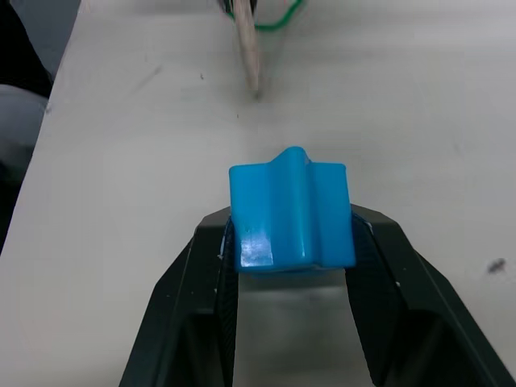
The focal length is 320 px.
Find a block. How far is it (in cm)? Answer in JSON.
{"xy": [291, 212], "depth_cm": 7.4}
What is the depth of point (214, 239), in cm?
7.3
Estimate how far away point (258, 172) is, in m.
0.084
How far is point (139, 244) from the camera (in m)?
0.104
